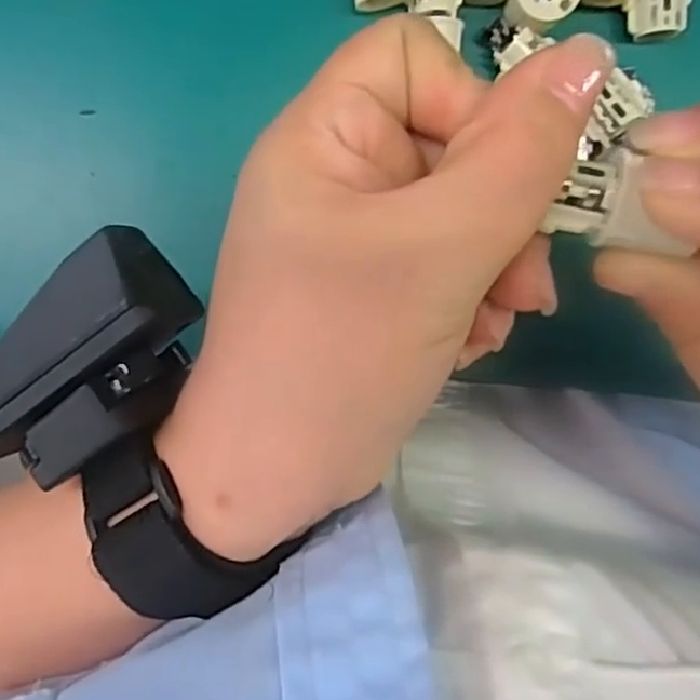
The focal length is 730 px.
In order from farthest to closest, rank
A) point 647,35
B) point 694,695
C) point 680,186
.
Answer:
1. point 647,35
2. point 694,695
3. point 680,186

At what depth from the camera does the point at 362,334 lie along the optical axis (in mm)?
147

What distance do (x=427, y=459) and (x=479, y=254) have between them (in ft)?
0.434

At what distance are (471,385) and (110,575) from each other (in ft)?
0.607

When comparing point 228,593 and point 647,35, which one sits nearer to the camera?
point 228,593

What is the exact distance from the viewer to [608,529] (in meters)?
0.253

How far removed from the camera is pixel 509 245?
0.147 m

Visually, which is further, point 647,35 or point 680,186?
point 647,35

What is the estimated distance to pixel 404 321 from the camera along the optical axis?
0.146 metres

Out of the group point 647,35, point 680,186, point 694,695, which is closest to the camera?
point 680,186

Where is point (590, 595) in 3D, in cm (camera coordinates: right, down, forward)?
(5.5, 5.8, 18.3)

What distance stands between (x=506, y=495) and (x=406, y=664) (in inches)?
4.88

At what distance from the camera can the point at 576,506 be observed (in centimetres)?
26.4

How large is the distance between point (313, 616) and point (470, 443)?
0.439 feet

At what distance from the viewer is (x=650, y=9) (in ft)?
0.822

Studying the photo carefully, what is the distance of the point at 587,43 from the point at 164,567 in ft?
0.449

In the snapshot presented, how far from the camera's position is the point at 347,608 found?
155 mm

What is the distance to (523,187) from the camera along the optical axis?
0.470 feet

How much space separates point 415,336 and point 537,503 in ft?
0.446

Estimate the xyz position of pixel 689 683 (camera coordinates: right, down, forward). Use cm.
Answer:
(7.0, 7.1, 16.6)

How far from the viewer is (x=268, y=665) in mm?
145

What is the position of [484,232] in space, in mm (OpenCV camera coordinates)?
(25, -22, 144)
